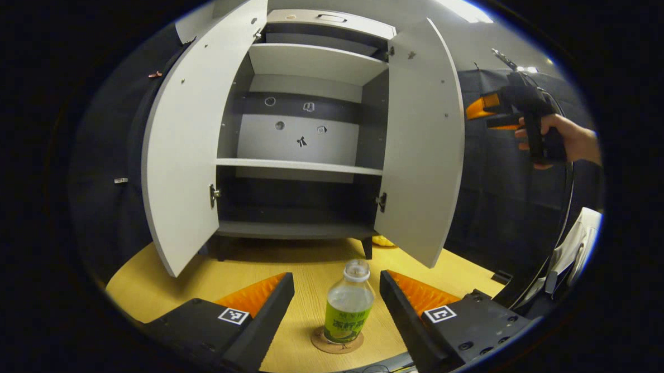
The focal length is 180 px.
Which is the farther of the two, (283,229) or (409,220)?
(283,229)

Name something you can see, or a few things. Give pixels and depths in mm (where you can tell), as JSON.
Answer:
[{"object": "round cork coaster", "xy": [337, 342]}, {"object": "table", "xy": [146, 277]}, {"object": "bottle", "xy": [347, 310], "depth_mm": 169}]

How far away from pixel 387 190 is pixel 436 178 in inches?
6.64

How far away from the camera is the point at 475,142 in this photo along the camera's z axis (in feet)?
3.253

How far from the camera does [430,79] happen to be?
0.973 feet

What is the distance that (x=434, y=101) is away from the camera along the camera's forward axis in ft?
0.987

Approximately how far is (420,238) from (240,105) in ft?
2.419

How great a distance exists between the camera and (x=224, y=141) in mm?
449

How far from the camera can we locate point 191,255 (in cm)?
22.5

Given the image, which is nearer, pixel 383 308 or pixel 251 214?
pixel 383 308

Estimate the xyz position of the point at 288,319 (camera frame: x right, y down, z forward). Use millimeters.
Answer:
(-89, 301, 255)

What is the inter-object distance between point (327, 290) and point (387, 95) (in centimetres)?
67.6

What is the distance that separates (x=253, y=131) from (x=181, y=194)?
49.2 cm

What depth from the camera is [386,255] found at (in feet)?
1.795

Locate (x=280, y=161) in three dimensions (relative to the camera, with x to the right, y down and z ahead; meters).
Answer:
(-0.123, -0.067, 0.413)

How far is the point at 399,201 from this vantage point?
415 mm

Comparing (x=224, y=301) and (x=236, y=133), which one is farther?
(x=236, y=133)

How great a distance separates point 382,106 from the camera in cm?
53.8
